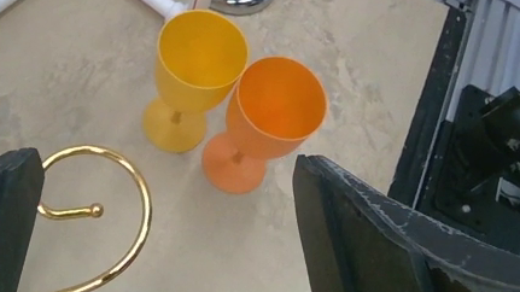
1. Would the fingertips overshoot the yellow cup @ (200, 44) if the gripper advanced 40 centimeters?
Yes.
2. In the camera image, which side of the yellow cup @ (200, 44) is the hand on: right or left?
Left.
